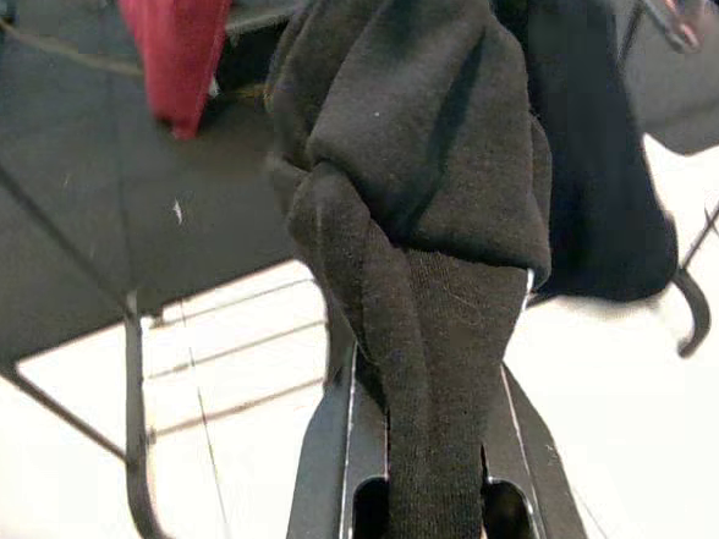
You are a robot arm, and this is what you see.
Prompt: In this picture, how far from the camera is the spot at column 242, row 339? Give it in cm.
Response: 107.7 centimetres

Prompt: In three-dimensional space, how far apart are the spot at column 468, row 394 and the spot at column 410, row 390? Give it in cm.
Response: 0.9 centimetres

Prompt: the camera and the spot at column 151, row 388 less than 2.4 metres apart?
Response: yep

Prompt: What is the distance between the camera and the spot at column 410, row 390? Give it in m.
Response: 0.069 metres

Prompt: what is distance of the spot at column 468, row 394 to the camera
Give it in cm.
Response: 7.1 centimetres

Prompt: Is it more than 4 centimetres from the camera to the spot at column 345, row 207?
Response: yep

